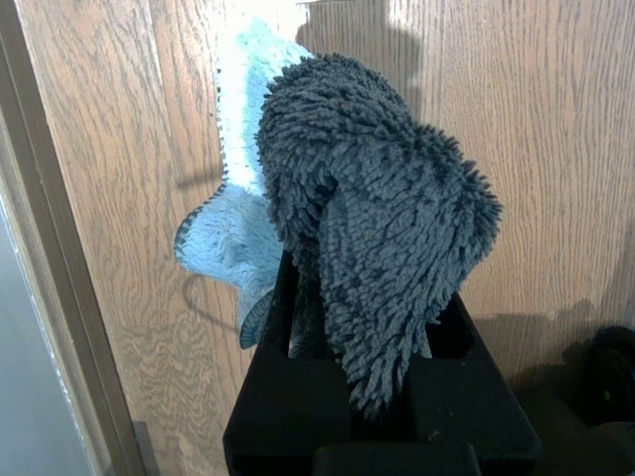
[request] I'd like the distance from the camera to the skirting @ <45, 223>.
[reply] Around 44.1 cm.
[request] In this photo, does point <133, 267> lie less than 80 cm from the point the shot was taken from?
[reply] Yes.
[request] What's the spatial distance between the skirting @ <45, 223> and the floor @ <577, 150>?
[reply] Around 50.7 cm.
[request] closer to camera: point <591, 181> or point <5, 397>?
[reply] Point <5, 397>.
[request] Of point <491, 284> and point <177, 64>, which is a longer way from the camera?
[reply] Point <491, 284>.
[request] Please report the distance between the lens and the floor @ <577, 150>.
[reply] Around 45.5 cm.
